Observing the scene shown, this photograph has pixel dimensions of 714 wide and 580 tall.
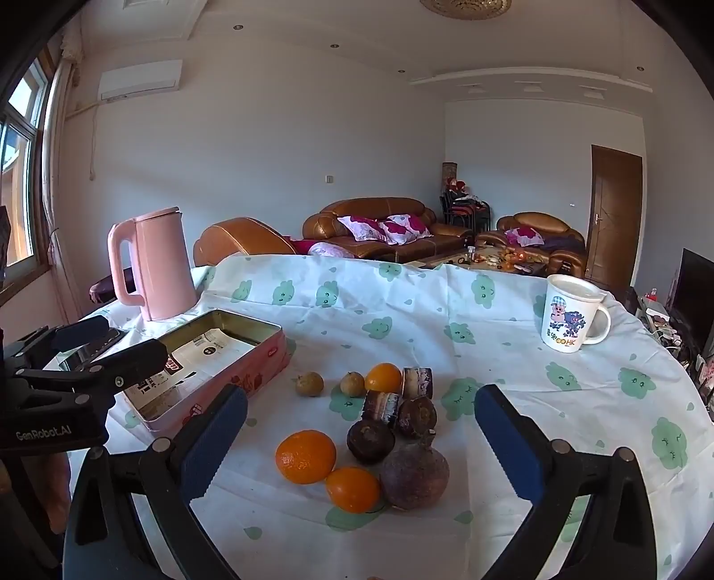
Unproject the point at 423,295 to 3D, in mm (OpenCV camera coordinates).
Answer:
(110, -22, 468)

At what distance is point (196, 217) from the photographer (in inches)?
80.65

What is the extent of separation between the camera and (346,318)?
0.45m

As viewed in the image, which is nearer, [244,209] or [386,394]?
[386,394]

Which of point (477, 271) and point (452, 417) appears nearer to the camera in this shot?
point (452, 417)

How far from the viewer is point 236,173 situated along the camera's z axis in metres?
2.17

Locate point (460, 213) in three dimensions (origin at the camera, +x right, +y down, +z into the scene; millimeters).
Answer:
(1519, -1431, 3805)

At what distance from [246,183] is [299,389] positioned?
2588 millimetres

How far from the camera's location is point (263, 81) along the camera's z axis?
1956 millimetres

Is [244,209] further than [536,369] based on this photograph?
Yes

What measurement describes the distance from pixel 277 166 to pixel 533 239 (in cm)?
311.0

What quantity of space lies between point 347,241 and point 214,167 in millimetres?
1457

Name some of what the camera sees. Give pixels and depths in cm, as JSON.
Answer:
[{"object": "white cartoon mug", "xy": [571, 312], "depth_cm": 29.9}, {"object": "large dark purple fruit", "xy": [414, 478], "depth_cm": 14.5}]

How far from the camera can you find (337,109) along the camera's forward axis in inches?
103.64

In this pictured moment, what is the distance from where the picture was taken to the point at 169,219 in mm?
416

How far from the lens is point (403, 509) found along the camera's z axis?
0.490 ft

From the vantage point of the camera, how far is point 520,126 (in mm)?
3050

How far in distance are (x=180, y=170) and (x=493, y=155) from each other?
14.197ft
